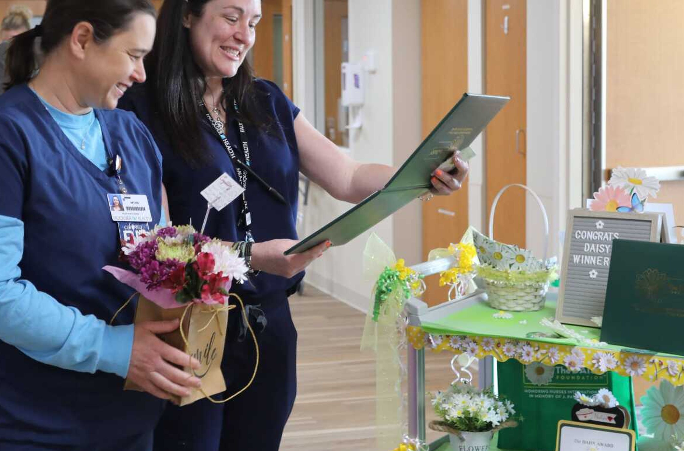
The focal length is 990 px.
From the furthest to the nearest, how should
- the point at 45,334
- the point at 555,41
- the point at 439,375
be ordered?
the point at 439,375 → the point at 555,41 → the point at 45,334

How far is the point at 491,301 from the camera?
8.00ft

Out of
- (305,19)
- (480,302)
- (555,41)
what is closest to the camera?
(480,302)

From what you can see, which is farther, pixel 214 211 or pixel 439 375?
pixel 439 375

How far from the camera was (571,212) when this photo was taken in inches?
87.7

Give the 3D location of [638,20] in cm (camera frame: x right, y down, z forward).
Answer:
(127, -88, 421)

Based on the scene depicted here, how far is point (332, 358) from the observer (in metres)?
5.48

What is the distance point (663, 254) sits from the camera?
6.57ft

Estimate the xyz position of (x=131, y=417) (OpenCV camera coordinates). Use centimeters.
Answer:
(-35, 32, 166)

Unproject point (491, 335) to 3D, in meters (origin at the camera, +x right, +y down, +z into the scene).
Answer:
(0.33, 0.24, 2.17)

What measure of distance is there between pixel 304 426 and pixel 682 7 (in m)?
2.46

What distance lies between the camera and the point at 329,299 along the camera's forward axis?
7197 mm

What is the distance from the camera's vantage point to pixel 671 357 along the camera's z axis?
1.99 m

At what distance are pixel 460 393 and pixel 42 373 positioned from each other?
1137 mm

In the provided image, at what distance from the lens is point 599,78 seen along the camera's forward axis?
4216 millimetres

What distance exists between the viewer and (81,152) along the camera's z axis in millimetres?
1631

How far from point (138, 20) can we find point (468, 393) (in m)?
1.26

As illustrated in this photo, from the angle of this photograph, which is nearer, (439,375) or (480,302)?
(480,302)

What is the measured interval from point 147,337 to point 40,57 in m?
0.50

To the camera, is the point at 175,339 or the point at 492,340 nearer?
the point at 175,339

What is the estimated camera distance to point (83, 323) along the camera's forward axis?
1.55 metres

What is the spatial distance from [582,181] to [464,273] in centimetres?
199

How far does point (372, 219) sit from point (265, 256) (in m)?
0.22
